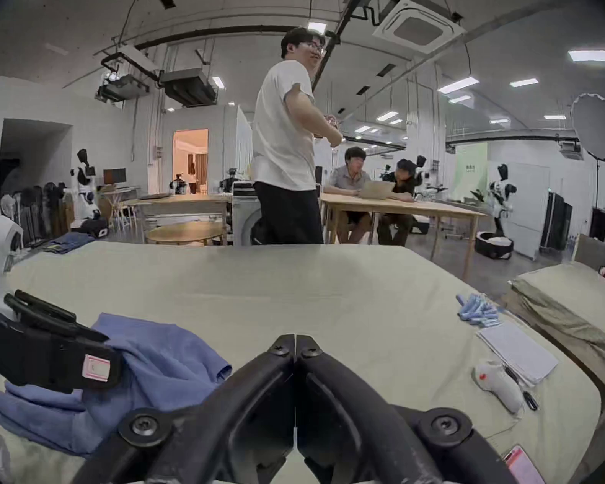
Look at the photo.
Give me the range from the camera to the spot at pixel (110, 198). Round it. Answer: 3.3 meters
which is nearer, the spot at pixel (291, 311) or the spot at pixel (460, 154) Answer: The spot at pixel (291, 311)
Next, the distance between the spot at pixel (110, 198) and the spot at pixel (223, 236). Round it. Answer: 3.9 meters
